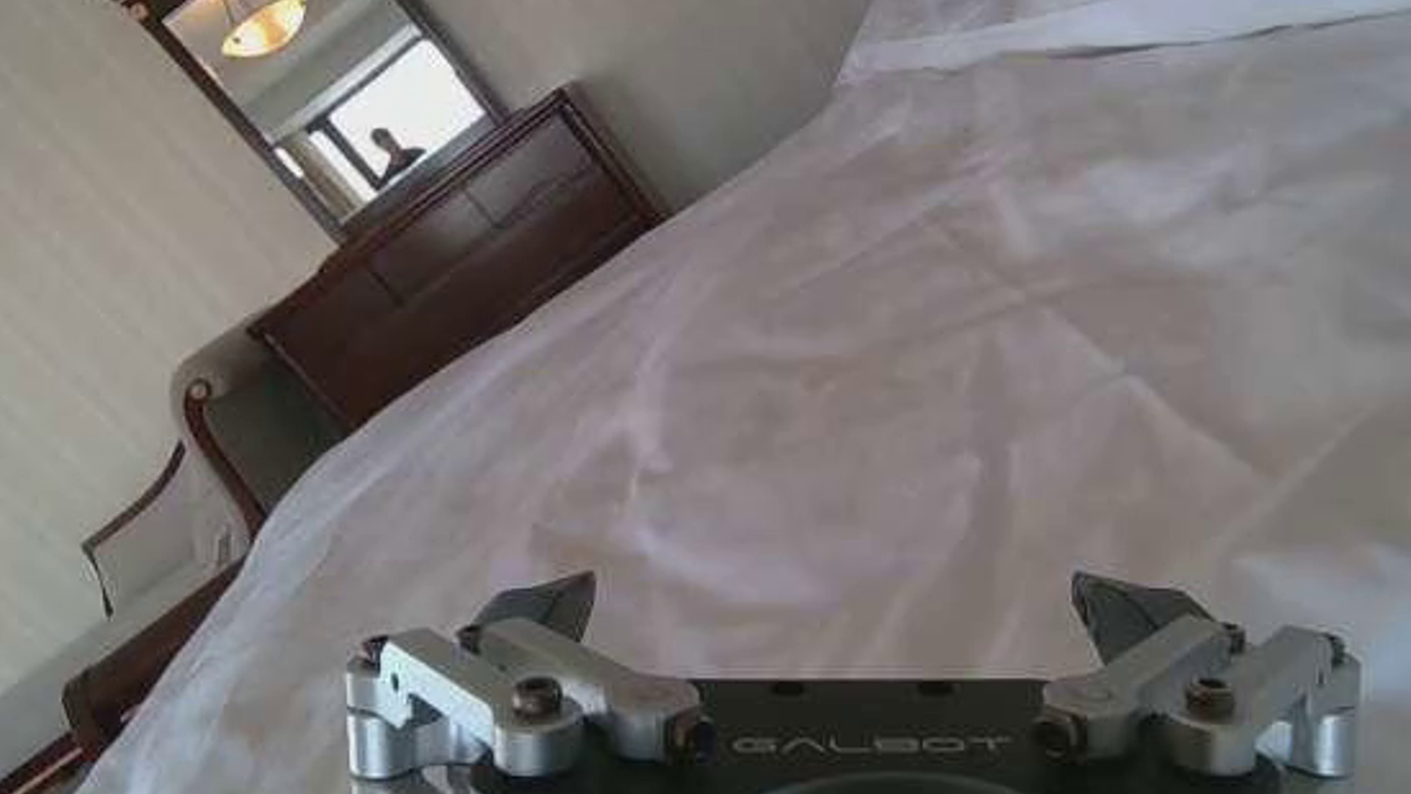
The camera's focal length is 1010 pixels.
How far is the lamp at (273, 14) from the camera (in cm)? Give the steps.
Actual span ≈ 23.4 cm
Edges: (224, 14), (304, 14)
Apparent span = 304 - 224 = 80 px
Depth = focal length × actual span / apparent span = 1010 × 23.4 / 80 = 295.4 cm
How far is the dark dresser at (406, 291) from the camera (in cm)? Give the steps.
Actual span ≈ 114.7 cm
Edges: (294, 369), (613, 148)
Apparent span = √((613 - 294)² + (369 - 148)²) = 388 px
Depth = focal length × actual span / apparent span = 1010 × 114.7 / 388 = 298.6 cm
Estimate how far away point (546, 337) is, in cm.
119.1
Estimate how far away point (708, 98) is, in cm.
333.9
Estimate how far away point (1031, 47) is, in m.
0.887
